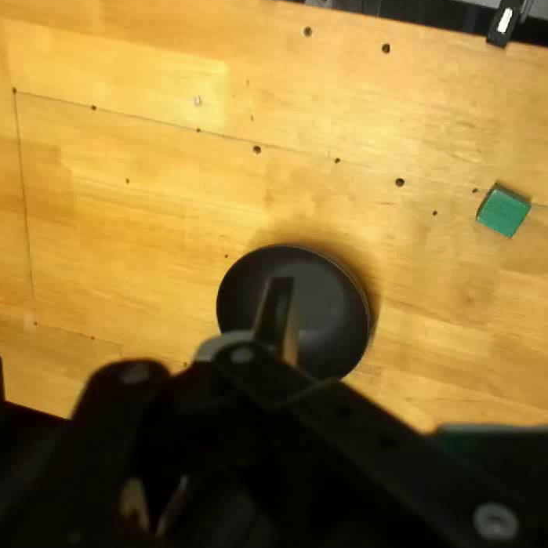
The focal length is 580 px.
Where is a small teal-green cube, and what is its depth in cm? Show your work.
Location: (504, 208)
Endpoints: (484, 200), (522, 220)
Span in the image = √((522 − 484)² + (220 − 200)²) = 43 px
True span ≈ 4.2 cm
Depth = focal length × true span / span in the image = 580 × 4.2 / 43 = 56.7 cm
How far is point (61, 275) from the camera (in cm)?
73.8
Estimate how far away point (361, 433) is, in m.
0.09
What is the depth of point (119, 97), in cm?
63.7
